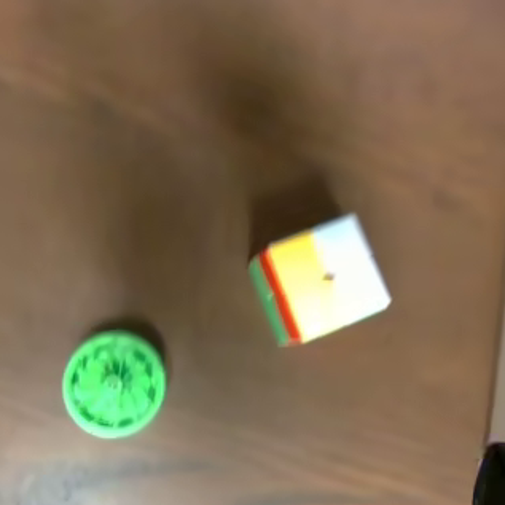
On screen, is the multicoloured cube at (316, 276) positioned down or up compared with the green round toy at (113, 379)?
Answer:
Up.
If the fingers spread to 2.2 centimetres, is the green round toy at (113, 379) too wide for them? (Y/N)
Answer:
Y.
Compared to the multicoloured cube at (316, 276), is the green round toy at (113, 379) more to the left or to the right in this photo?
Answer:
Left.
